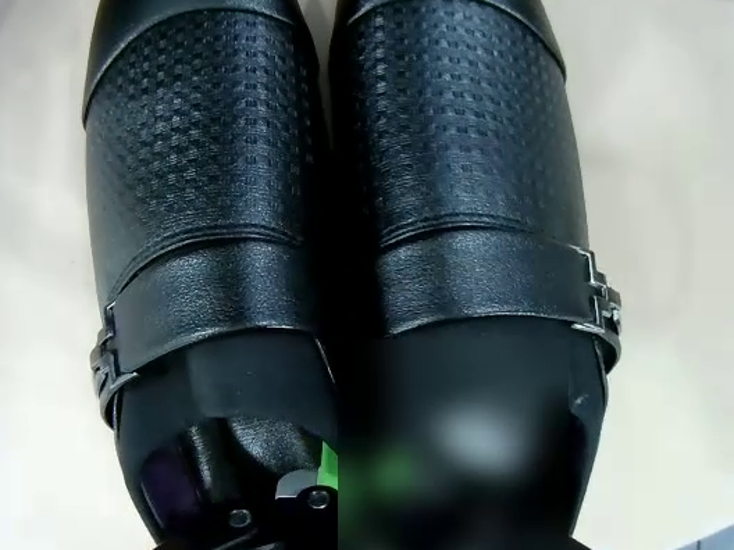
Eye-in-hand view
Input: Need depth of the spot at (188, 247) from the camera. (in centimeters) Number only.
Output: 11.5
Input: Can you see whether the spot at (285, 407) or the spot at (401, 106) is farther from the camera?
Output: spot at (401, 106)
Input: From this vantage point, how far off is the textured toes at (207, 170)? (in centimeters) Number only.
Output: 12.1
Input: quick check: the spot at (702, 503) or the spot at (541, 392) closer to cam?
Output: spot at (541, 392)
